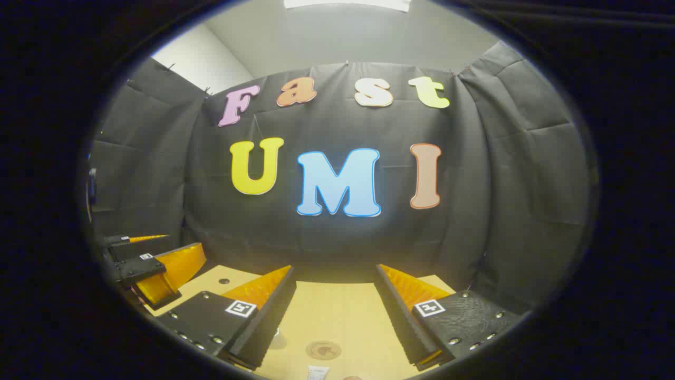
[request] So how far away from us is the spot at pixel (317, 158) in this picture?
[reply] 69.8 cm.
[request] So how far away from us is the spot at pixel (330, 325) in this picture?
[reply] 38.6 cm.
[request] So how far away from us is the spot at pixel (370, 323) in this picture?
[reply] 38.4 cm.
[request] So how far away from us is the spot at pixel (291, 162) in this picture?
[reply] 72.1 cm.
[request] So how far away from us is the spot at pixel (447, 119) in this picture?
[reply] 58.9 cm.
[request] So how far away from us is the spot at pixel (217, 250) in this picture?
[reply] 81.3 cm.
